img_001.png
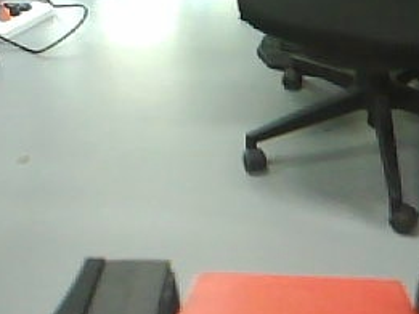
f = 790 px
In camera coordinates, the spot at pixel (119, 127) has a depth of 194cm.
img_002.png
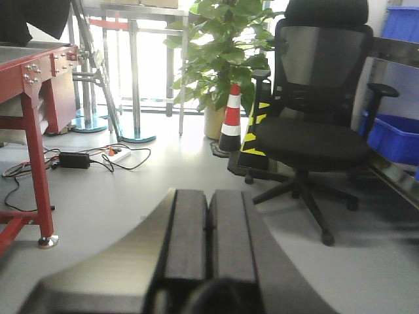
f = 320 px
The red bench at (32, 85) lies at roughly 110cm from the camera.
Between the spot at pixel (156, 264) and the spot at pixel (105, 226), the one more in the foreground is the spot at pixel (156, 264).
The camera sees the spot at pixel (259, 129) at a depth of 155cm.
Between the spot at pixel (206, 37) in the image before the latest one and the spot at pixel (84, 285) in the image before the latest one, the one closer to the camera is the spot at pixel (84, 285) in the image before the latest one.
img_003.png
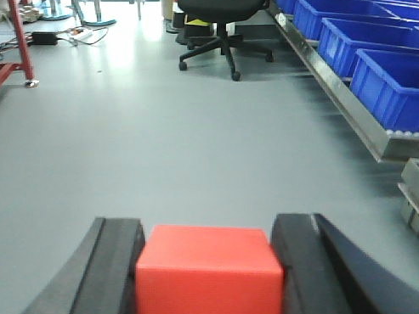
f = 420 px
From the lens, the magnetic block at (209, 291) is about 9cm away.
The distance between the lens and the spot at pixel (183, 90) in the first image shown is 206cm.
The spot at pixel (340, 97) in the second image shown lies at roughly 169cm from the camera.
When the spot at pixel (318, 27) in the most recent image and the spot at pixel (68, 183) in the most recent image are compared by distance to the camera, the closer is the spot at pixel (68, 183) in the most recent image.
